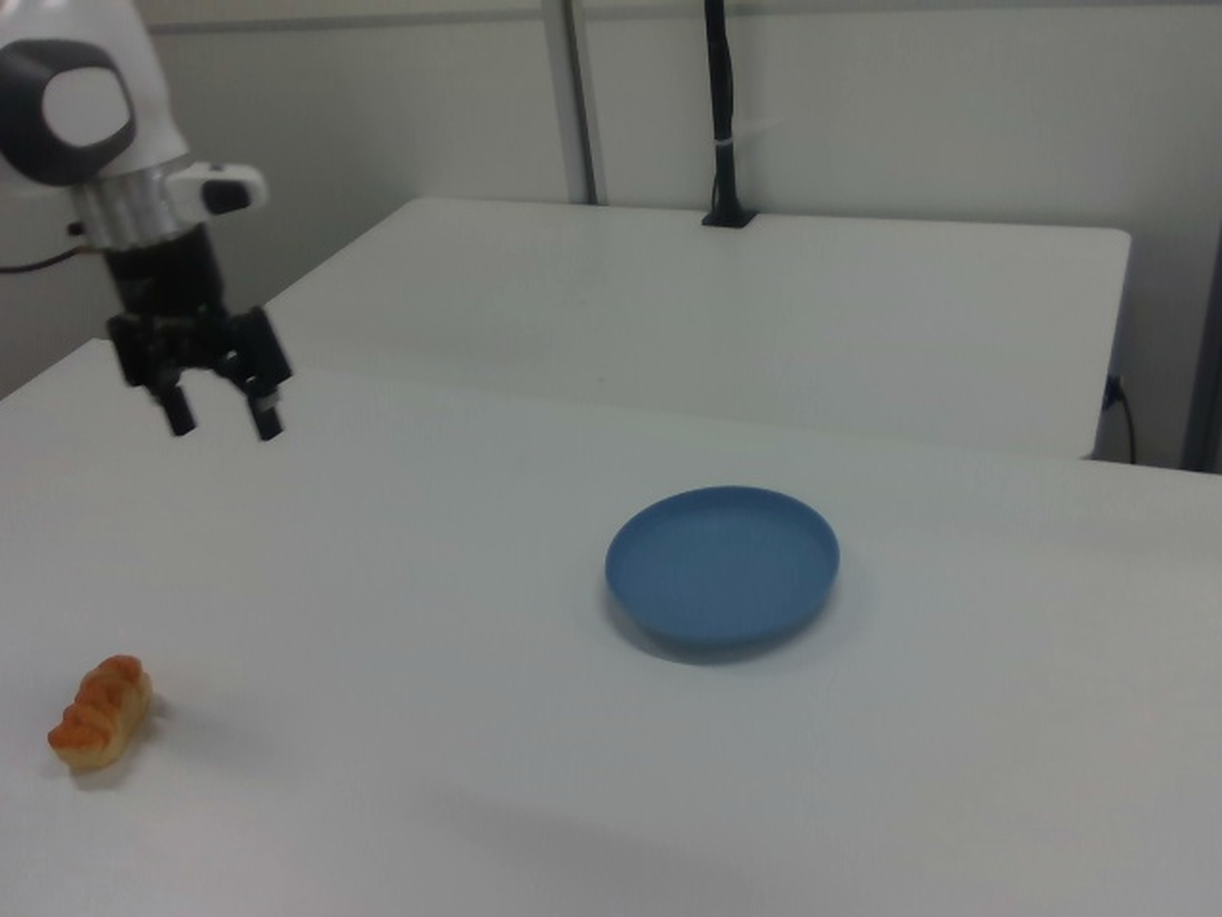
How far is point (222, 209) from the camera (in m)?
0.832
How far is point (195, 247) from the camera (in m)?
0.842
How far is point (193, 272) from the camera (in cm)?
84.3
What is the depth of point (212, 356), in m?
0.867
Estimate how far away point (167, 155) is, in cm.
82.7
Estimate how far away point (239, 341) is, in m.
0.850
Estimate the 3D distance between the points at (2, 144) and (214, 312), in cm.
19.9
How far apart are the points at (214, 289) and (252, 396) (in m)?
0.083
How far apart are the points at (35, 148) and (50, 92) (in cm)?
3.5
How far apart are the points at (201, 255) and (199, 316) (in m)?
0.045
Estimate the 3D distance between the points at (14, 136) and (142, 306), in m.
0.171
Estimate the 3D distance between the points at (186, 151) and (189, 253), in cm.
7.1
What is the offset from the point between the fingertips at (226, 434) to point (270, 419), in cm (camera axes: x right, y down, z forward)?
4.6, -1.1, -3.6
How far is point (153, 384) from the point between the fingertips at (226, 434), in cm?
6.7
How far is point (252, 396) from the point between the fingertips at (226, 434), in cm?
6.9
